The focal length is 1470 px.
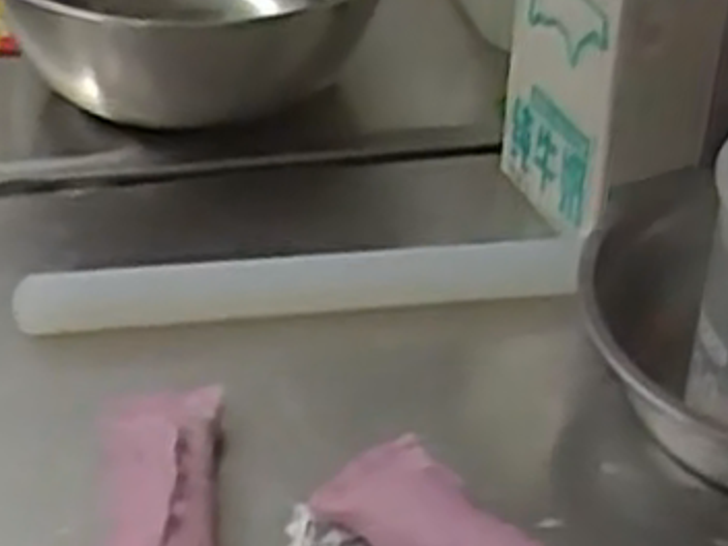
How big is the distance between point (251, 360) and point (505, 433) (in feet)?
0.38

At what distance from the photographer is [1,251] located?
71.4cm

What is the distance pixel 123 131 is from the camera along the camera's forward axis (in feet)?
2.54

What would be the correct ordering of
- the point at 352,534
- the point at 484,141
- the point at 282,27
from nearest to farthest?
the point at 352,534 → the point at 282,27 → the point at 484,141

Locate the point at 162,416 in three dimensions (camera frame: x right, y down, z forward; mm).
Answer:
(-79, 57, 598)

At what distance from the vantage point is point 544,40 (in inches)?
26.57

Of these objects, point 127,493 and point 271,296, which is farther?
point 271,296

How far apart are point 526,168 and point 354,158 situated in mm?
99

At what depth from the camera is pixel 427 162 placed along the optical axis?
778 millimetres

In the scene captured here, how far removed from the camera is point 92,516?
570 mm

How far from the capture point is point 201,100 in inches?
29.59

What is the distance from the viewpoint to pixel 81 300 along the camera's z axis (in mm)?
657

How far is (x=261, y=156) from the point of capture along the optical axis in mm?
769

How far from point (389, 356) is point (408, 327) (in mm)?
17

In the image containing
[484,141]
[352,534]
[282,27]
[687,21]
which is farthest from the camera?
[484,141]

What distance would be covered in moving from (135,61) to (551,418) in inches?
10.40

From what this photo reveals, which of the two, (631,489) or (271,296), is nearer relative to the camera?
(631,489)

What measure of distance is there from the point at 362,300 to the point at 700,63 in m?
0.19

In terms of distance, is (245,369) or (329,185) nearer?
(245,369)

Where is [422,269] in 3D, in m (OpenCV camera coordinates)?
(0.027, -0.001, 0.676)

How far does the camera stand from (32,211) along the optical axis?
0.75 metres

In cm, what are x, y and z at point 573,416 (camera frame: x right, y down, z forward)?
(9.2, 6.3, 64.2)

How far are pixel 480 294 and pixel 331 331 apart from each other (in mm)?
71
